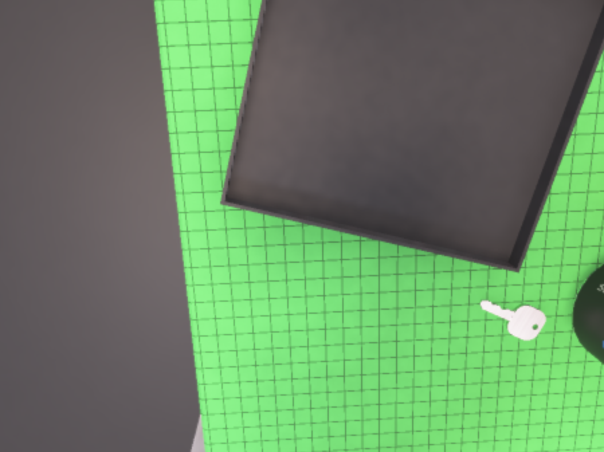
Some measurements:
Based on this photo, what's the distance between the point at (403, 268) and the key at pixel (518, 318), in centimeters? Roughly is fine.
8cm.
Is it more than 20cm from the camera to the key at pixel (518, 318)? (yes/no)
Yes.
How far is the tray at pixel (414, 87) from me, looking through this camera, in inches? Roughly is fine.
11in.
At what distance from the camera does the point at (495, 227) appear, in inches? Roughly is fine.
12in.
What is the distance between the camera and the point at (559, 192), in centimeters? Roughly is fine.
30cm.
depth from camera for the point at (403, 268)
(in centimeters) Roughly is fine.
31cm.
